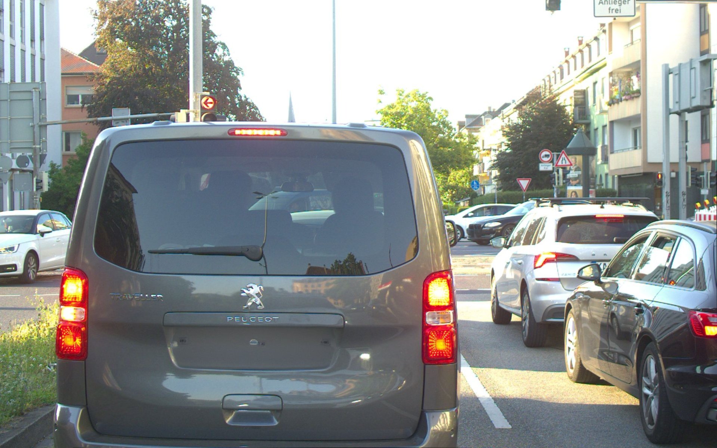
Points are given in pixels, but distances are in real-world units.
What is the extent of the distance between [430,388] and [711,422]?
250 cm

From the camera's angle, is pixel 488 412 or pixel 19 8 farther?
pixel 19 8

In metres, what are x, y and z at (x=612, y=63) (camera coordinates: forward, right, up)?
(78.64, 15.80, 9.53)

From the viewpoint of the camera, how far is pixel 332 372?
536cm

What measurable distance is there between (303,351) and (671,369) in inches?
132

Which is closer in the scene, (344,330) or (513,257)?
(344,330)

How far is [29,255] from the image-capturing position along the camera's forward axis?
2462 cm

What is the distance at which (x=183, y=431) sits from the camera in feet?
18.0

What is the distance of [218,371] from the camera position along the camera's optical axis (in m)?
5.51

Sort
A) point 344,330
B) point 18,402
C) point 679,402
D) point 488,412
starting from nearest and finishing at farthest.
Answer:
point 344,330 → point 679,402 → point 18,402 → point 488,412

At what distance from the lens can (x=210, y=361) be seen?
5473 mm

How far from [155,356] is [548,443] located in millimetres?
3589

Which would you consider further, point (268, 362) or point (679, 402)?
point (679, 402)

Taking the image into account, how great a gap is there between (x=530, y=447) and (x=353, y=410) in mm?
3000

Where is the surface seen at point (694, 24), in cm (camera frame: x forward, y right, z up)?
(6657, 1758, 1009)

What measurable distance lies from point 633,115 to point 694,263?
2512 inches

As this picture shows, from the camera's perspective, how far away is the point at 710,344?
747 centimetres

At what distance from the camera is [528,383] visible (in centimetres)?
1107

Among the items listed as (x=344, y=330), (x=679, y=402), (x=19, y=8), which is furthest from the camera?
(x=19, y=8)

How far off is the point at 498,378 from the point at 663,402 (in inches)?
136

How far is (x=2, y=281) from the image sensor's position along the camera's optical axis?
2559cm

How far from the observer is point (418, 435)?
18.0 feet

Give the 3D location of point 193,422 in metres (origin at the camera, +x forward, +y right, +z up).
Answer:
(5.48, -0.70, -0.86)
